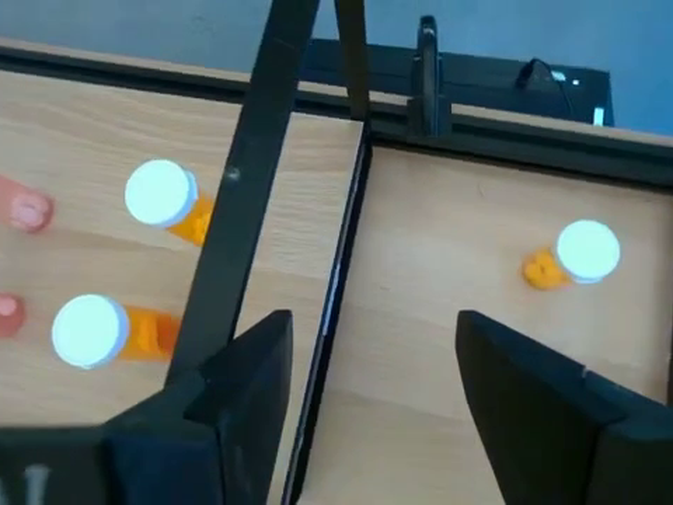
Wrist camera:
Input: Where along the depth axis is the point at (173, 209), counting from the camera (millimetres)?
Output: 159 millimetres
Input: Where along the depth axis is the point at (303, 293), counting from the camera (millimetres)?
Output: 215 millimetres
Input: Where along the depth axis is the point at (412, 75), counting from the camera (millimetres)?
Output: 253 millimetres
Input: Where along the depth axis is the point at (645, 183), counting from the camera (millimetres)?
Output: 248 millimetres
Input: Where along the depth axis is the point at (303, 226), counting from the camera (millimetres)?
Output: 223 millimetres
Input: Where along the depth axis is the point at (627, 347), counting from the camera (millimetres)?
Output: 236 millimetres
